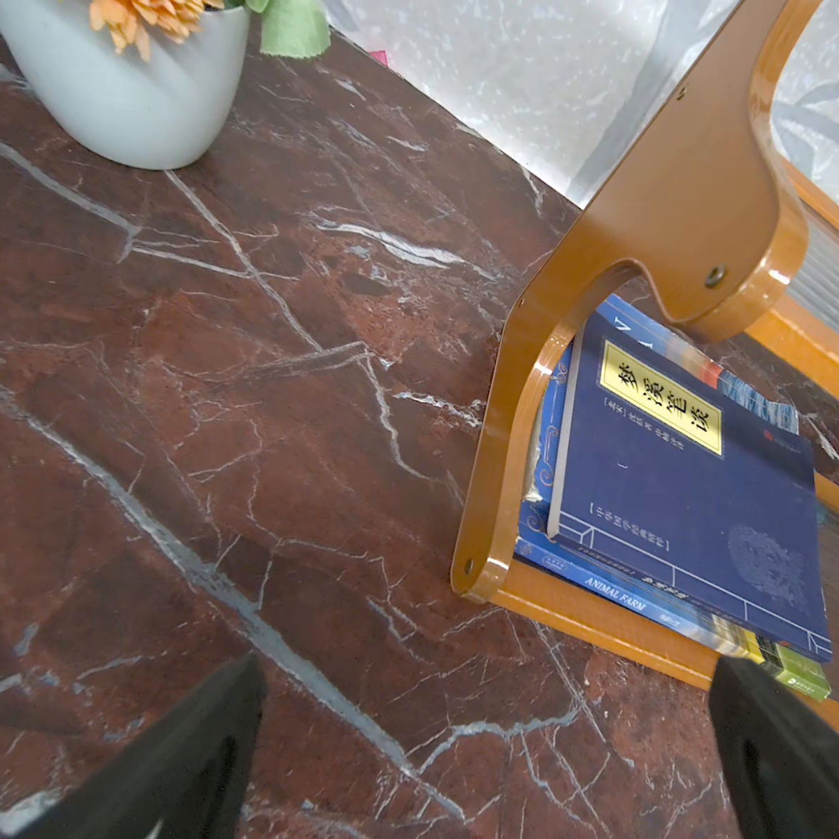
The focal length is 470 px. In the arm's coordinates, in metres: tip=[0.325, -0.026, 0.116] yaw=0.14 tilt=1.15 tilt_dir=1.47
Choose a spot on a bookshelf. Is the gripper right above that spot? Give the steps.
Bookshelf: at (751, 257)
Going straight down, the gripper lands at: (346, 723)
Error right in the picture ≈ 0.045 m
Error up in the picture ≈ 0.087 m
Picture right, in the arm's axes = (cos(yaw), sin(yaw)) = (cos(0.14), sin(0.14)) = (0.990, 0.140)
Picture up, in the arm's axes = (-sin(yaw), cos(yaw)) = (-0.140, 0.990)
Move = error right × picture right + error up × picture up = 0.045 × (0.990, 0.140) + 0.087 × (-0.140, 0.990) = (0.032, 0.092) m
Goal = tip + move = (0.325, -0.026) + (0.032, 0.092) = (0.357, 0.066) m
Distance to move = √(0.032² + 0.092²) = 0.097 m
Lined up (within 0.02 m)? 0.097 ≥ 0.02, so no
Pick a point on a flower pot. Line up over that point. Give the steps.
Flower pot: at (146, 112)
Going straight down, the gripper lands at: (346, 723)
Error right in the picture ≈ -0.137 m
Error up in the picture ≈ 0.209 m
Picture right, in the arm's axes = (cos(yaw), sin(yaw)) = (cos(0.14), sin(0.14)) = (0.990, 0.140)
Picture up, in the arm's axes = (-sin(yaw), cos(yaw)) = (-0.140, 0.990)
Move = error right × picture right + error up × picture up = -0.137 × (0.990, 0.140) + 0.209 × (-0.140, 0.990) = (-0.165, 0.188) m
Goal = tip + move = (0.325, -0.026) + (-0.165, 0.188) = (0.160, 0.162) m
Distance to move = √((-0.165)² + 0.188²) = 0.250 m
Lined up before moving (within 0.02 m)? 0.250 ≥ 0.02, so no
